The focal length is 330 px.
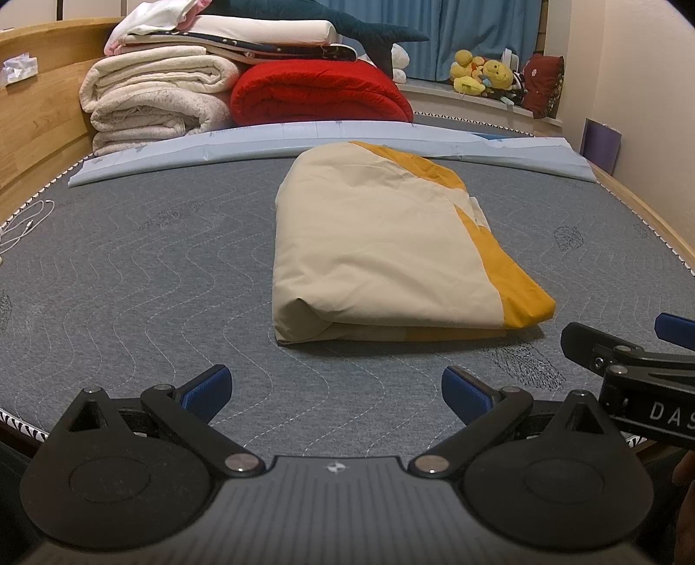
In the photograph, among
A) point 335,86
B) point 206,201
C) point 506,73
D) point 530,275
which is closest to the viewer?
point 530,275

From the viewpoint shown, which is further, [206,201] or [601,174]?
[601,174]

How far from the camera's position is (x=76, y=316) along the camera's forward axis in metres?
0.34

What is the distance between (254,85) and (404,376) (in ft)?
2.92

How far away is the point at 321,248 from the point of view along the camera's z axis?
1.096 ft

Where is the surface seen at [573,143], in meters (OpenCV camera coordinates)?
(1.234, -0.779, 1.229)

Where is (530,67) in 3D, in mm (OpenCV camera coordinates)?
(1040, -1221, 1201)

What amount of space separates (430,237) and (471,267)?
6.2 centimetres

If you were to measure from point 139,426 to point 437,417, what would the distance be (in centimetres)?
25.6

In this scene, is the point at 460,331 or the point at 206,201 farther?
the point at 206,201

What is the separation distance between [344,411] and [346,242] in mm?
174

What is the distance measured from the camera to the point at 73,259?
43.9 cm

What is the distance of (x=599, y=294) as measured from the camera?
0.40m

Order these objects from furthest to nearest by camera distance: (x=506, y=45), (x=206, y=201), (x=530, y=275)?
(x=506, y=45), (x=206, y=201), (x=530, y=275)

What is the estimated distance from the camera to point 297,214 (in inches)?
15.16

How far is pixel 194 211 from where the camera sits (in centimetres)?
55.6

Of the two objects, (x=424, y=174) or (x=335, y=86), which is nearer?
(x=424, y=174)

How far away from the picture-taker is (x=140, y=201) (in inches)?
23.43

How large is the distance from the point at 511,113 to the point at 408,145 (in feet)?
3.11

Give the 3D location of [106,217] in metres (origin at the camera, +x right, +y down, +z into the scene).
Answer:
(-0.500, -0.159, 0.548)

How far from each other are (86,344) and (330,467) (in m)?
0.41

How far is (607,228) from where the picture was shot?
23.73 inches

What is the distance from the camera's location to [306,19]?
801 mm
